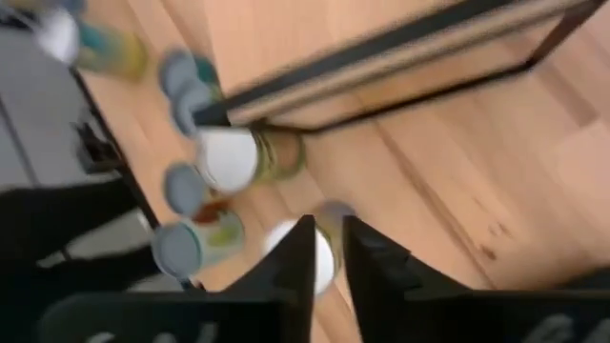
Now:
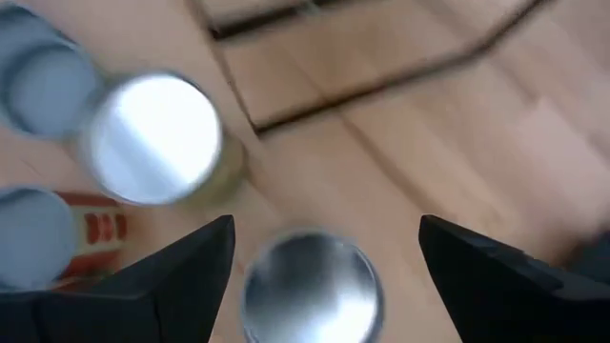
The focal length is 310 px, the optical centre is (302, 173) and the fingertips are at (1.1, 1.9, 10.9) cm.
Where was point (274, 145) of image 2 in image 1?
[322, 142]
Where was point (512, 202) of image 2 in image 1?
[526, 219]
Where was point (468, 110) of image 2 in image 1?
[500, 125]
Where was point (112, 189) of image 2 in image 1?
[212, 180]
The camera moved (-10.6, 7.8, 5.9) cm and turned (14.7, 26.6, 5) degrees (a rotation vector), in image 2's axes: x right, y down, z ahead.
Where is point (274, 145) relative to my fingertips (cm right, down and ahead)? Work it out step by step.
Same point in image 1: (322, 142)
Lens distortion: small
Corrected for the turn = (322, 142) rotated by (-14.7, -26.6, -5) degrees = (170, 229)
Parallax in x = 170 - 274 = -104 px
Pixels from centre = 170 - 302 = -132 px
Depth = (focal length × move right - pixels from centre × move ahead) / parallax = (310 × (-10.6) - (-132) × 5.9) / (-104) = (-3286 - (-778.8)) / (-104) = -2507.2 / (-104) = 24.1 cm
Right of the camera = (x - centre x) × depth / focal length = (274 - 302) × 24.1 / 310 = -2.2 cm
Down from the camera = (y - centre y) × depth / focal length = (145 - 173) × 24.1 / 310 = -2.2 cm
From the fingertips = (right, down, depth) - fingertips = (-2.2, -2.2, 24.1) - (1.1, 1.9, 10.9) = (-3.3, -4.1, 13.2) cm
If I closed now, would that point be between the fingertips? no
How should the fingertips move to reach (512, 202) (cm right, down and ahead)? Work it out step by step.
Same point in image 1: (526, 219)
Lens distortion: small
Corrected for the turn = (526, 219) rotated by (-14.7, -26.6, -5) degrees = (365, 277)
Parallax in x = 365 - 512 = -147 px
Pixels from centre = 365 - 302 = 63 px
Depth = (focal length × move right - pixels from centre × move ahead) / parallax = (310 × (-10.6) - 63 × 5.9) / (-147) = (-3286 - 371.7) / (-147) = -3657.7 / (-147) = 24.9 cm
Right of the camera = (x - centre x) × depth / focal length = (512 - 302) × 24.9 / 310 = 16.9 cm
Down from the camera = (y - centre y) × depth / focal length = (202 - 173) × 24.9 / 310 = 2.3 cm
From the fingertips = (right, down, depth) - fingertips = (16.9, 2.3, 24.9) - (1.1, 1.9, 10.9) = (15.8, 0.4, 14.0) cm
If I closed now, would that point be between the fingertips? no
